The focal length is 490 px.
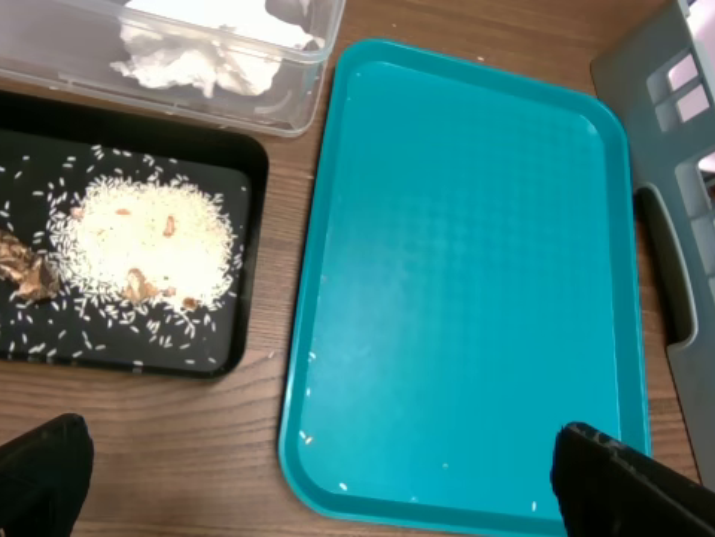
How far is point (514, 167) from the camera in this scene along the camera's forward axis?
47.3 cm

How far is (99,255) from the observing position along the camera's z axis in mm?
342

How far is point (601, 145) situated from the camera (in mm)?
512

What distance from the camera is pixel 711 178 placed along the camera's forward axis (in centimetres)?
45.3

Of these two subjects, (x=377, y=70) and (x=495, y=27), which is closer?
(x=377, y=70)

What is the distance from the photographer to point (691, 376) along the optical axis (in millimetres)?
439

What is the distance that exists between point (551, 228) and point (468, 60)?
192 millimetres

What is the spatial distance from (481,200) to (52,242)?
0.357m

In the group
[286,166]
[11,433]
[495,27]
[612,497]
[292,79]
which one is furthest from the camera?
[495,27]

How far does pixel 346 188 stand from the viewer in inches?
16.46

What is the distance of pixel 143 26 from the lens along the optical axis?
34.5 cm

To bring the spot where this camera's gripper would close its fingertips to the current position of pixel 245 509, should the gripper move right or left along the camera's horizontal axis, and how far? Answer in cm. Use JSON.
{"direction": "left", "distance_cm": 7.0}

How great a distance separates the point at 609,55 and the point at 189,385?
20.75 inches

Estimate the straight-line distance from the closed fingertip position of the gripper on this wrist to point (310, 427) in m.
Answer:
0.271

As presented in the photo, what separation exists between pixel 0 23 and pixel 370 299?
35.4cm

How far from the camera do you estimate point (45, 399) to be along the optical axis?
1.020 feet

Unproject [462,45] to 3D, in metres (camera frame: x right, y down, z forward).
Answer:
(0.108, -0.230, 0.506)

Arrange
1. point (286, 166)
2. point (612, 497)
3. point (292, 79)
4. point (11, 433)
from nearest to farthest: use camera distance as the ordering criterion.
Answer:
1. point (612, 497)
2. point (11, 433)
3. point (292, 79)
4. point (286, 166)

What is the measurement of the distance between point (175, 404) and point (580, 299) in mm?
355

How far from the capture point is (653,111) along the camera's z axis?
0.476 metres

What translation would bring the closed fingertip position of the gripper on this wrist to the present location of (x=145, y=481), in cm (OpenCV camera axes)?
(-13.5, 10.9, 22.0)

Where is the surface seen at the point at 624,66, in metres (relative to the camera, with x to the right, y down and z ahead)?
(0.270, -0.205, 0.507)

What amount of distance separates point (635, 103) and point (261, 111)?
0.368 m

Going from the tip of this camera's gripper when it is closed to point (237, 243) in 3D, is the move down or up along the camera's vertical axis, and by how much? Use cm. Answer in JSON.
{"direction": "up", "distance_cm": 5.3}

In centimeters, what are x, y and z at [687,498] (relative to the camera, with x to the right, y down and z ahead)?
(4.4, 3.1, 6.7)

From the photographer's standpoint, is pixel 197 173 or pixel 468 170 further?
pixel 468 170

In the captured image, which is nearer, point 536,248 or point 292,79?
point 292,79
